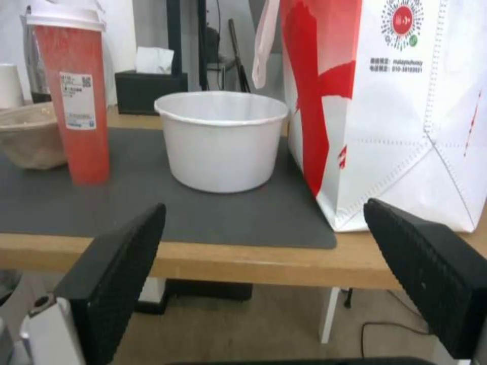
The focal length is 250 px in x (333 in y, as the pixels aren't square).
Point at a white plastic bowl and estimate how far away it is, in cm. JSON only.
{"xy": [222, 135], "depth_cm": 34.1}
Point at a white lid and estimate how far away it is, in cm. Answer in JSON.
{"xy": [81, 19], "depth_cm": 31.9}
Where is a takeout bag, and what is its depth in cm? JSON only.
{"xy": [386, 75], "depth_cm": 27.8}
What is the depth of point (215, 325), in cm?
122.3
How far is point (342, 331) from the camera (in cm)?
125.1
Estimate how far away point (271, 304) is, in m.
1.346
